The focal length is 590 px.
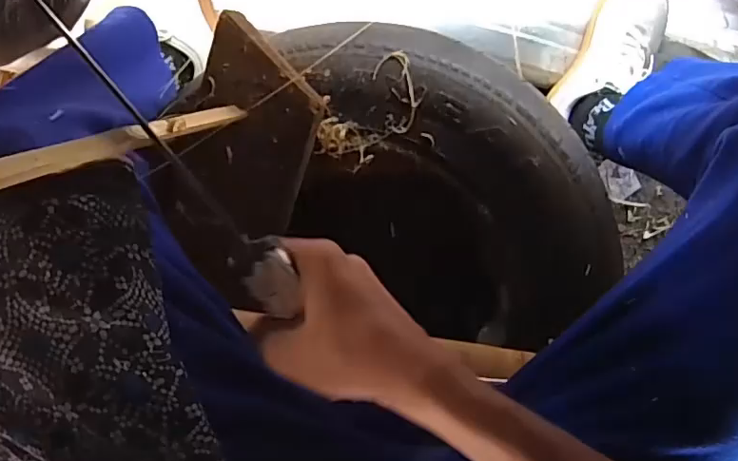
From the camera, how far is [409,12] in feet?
2.50

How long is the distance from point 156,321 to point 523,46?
656mm

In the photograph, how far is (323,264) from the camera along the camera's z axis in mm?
321

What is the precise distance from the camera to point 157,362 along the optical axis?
0.951 feet

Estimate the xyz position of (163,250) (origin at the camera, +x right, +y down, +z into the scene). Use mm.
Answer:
(-145, 14, 397)

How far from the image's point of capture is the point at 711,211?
352mm

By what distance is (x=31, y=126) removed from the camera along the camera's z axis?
386 millimetres

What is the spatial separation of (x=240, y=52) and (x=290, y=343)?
29.5 cm

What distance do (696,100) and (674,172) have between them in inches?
2.83

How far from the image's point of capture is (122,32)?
0.54m

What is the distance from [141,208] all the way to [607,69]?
60.1cm

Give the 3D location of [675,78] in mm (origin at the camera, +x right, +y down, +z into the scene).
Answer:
(352, -164, 574)

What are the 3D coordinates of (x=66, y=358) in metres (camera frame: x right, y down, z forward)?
(-0.161, 0.071, 0.280)

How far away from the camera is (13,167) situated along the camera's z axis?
0.774 ft

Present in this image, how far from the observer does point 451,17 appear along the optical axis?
764 mm

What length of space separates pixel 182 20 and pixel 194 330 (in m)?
0.68

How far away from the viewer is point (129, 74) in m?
0.53
